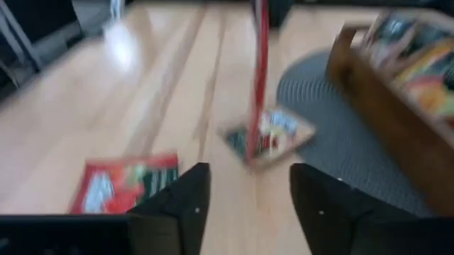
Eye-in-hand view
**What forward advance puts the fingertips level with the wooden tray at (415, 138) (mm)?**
70 mm

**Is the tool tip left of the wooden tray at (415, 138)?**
yep

